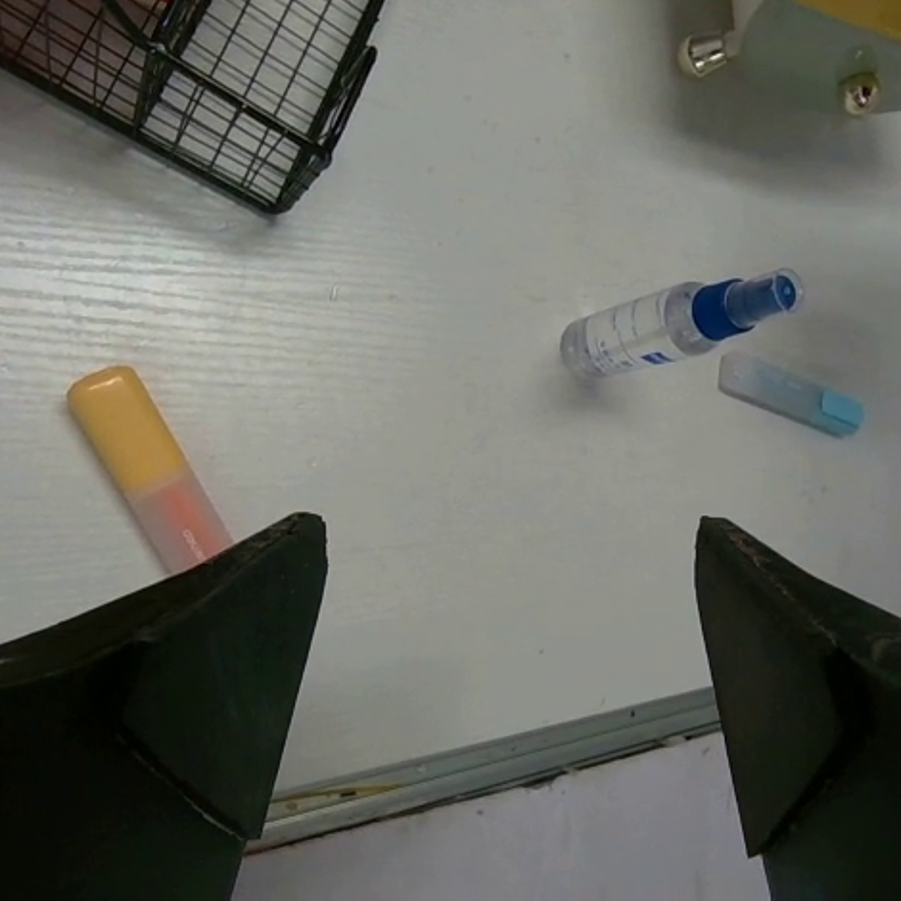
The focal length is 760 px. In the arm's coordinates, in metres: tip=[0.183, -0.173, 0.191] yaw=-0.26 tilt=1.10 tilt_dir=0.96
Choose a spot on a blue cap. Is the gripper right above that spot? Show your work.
Blue cap: at (729, 307)
Spot straight below the gripper: (265, 528)
Gap right in the image ≈ 0.143 m
Gap up in the image ≈ 0.087 m
Image right, in the arm's axes = (cos(yaw), sin(yaw)) = (cos(-0.26), sin(-0.26)) = (0.966, -0.257)
Image up, in the arm's axes = (-sin(yaw), cos(yaw)) = (0.257, 0.966)
Move = gap right × image right + gap up × image up = 0.143 × (0.966, -0.257) + 0.087 × (0.257, 0.966) = (0.160, 0.047) m
New position = tip + move = (0.183, -0.173) + (0.160, 0.047) = (0.343, -0.126) m
Distance to move = √(0.160² + 0.047²) = 0.167 m
Lined up (within 0.02 m)? 0.167 ≥ 0.02, so no
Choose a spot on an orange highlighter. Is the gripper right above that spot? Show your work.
Orange highlighter: at (112, 403)
Spot straight below the gripper: (265, 528)
Gap right in the image ≈ -0.058 m
Gap up in the image ≈ 0.044 m
Image right, in the arm's axes = (cos(yaw), sin(yaw)) = (cos(-0.26), sin(-0.26)) = (0.966, -0.257)
Image up, in the arm's axes = (-sin(yaw), cos(yaw)) = (0.257, 0.966)
Move = gap right × image right + gap up × image up = -0.058 × (0.966, -0.257) + 0.044 × (0.257, 0.966) = (-0.045, 0.057) m
New position = tip + move = (0.183, -0.173) + (-0.045, 0.057) = (0.138, -0.116) m
Distance to move = √((-0.045)² + 0.057²) = 0.073 m
Lined up (within 0.02 m)? 0.073 ≥ 0.02, so no
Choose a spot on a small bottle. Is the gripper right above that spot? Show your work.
Small bottle: at (673, 324)
Spot straight below the gripper: (265, 528)
Gap right in the image ≈ 0.140 m
Gap up in the image ≈ 0.085 m
Image right, in the arm's axes = (cos(yaw), sin(yaw)) = (cos(-0.26), sin(-0.26)) = (0.966, -0.257)
Image up, in the arm's axes = (-sin(yaw), cos(yaw)) = (0.257, 0.966)
Move = gap right × image right + gap up × image up = 0.140 × (0.966, -0.257) + 0.085 × (0.257, 0.966) = (0.157, 0.046) m
New position = tip + move = (0.183, -0.173) + (0.157, 0.046) = (0.340, -0.127) m
Distance to move = √(0.157² + 0.046²) = 0.164 m
Lined up (within 0.02 m)? 0.164 ≥ 0.02, so no
